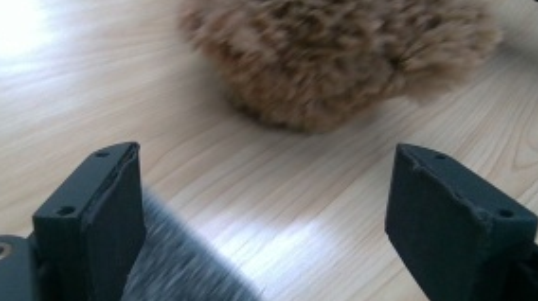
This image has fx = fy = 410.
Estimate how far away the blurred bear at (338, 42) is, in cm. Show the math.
Physical size ≈ 16.0 cm
Edges: (190, 42), (499, 42)
Size in the image = 499 − 190 = 309 px
Distance = focal length × physical size ÷ size in the image = 410 × 16.0 ÷ 309 = 21.2 cm
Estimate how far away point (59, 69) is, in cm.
24.2
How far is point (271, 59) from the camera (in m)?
0.197
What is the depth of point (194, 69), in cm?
26.1
